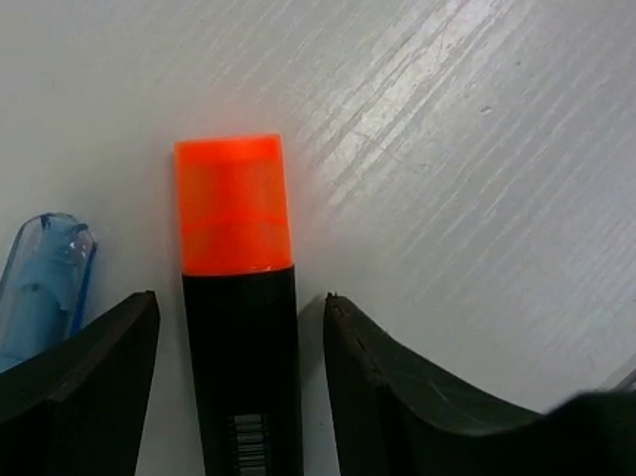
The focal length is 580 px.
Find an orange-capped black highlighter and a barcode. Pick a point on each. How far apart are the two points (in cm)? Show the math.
Orange-capped black highlighter: at (238, 280), depth ≈ 13.0 cm
Barcode: at (248, 428), depth ≈ 13.8 cm
Difference across the image ≈ 3.6 cm
Depth difference = 13.8 − 13.0 = 0.8 cm
Total distance = √(difference across the image² + depth difference²) = √(3.6² + 0.8²) = 3.7 cm
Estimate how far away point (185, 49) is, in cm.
14.3
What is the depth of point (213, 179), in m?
0.13
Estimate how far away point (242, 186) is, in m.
0.13
